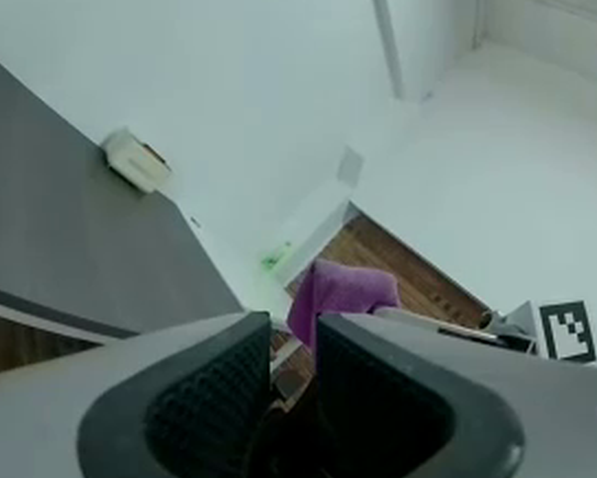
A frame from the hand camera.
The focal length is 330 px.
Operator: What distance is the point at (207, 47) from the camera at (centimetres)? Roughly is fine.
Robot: 100
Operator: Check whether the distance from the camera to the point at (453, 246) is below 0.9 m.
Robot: No
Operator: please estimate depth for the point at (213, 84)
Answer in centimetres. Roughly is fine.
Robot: 112
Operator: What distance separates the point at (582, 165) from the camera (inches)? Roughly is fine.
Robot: 62
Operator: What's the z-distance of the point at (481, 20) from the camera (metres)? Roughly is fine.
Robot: 1.88
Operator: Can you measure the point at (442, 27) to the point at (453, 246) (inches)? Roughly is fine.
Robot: 53
